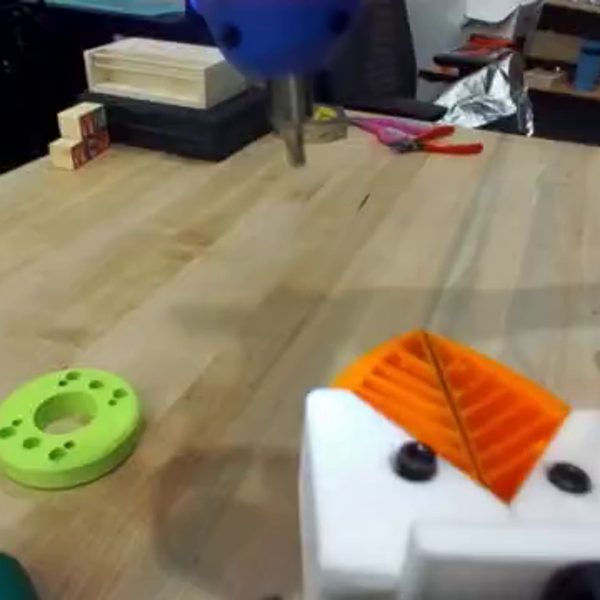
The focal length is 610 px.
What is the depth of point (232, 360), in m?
0.448
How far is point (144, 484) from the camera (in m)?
0.352
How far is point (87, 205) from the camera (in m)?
0.669
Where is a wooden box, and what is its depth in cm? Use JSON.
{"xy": [174, 74], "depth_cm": 77.0}
